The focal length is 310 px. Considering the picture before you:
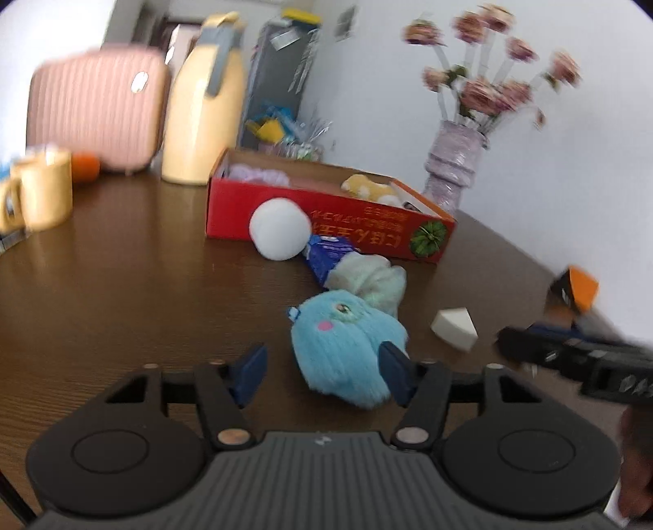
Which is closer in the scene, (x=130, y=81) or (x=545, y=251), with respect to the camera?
(x=130, y=81)

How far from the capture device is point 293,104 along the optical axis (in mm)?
2798

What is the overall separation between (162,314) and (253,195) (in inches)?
6.37

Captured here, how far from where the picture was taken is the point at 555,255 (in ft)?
2.013

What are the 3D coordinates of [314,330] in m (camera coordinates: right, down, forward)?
(-0.006, 0.036, 0.186)

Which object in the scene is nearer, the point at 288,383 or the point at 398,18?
the point at 288,383

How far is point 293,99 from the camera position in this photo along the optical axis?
9.096ft

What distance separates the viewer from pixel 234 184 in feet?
0.982

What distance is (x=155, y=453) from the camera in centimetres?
4.7

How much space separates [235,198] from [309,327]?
0.186 m

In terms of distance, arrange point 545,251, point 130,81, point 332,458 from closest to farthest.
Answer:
point 332,458, point 130,81, point 545,251

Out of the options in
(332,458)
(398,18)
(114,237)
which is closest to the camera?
(332,458)

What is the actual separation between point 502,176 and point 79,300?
38.65 inches

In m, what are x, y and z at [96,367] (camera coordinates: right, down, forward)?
(-0.146, 0.061, 0.148)

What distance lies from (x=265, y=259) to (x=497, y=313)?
294 millimetres

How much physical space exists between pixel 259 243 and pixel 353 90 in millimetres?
1870

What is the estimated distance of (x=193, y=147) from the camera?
0.450m

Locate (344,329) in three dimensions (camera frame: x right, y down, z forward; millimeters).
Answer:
(12, 36, 189)

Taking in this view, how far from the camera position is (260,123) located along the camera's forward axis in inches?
105.10

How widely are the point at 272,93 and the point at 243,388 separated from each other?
3.219 metres

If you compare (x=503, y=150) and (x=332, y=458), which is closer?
(x=332, y=458)

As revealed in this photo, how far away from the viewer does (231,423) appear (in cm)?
6.2

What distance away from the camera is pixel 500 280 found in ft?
1.473
